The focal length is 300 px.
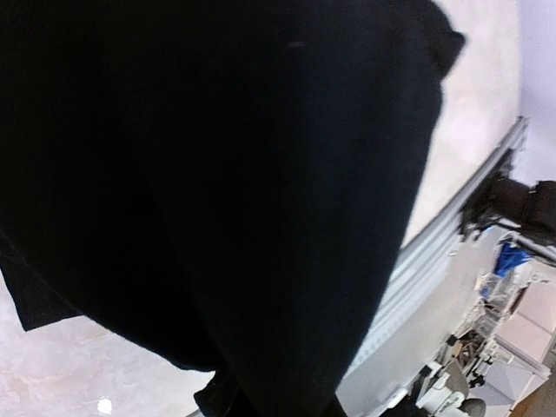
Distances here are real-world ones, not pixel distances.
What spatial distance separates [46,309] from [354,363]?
33.5 cm

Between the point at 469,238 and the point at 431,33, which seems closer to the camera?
the point at 431,33

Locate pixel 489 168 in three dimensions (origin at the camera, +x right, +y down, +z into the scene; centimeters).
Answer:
(30.3, -5.3, 36.2)

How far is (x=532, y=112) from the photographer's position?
1.384ft

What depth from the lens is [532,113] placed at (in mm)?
421

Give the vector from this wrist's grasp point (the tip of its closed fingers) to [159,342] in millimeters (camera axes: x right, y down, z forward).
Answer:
(-50, 5, 21)

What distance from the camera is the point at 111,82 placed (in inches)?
3.53

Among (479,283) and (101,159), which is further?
(479,283)

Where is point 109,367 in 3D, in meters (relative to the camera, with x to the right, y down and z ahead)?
(-0.102, 0.098, 0.147)

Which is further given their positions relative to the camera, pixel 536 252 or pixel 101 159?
pixel 536 252

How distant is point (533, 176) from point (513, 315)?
3454 mm

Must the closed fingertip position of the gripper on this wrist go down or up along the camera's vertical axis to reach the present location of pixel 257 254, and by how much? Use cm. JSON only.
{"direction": "up", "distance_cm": 3.7}

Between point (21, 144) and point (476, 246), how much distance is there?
587 millimetres

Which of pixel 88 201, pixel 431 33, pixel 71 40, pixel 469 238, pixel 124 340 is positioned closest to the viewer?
pixel 71 40

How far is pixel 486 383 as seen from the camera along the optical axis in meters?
2.583

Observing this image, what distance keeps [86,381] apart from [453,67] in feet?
1.229

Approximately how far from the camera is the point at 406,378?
55.6 cm

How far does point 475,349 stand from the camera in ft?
8.133

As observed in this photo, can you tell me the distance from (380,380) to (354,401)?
0.059m

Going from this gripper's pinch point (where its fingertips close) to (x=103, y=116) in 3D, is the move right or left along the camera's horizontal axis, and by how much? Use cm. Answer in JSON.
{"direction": "left", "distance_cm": 6.2}

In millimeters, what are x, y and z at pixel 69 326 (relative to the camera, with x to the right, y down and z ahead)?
(-108, 63, 125)

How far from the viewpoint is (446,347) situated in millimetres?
663

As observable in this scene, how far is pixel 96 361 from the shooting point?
14.1cm

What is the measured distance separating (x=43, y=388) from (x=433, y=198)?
36.4 cm

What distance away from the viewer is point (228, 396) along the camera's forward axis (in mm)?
68

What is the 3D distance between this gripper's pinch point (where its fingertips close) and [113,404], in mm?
157

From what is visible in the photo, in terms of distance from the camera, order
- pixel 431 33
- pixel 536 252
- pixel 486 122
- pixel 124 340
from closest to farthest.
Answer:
1. pixel 124 340
2. pixel 431 33
3. pixel 486 122
4. pixel 536 252
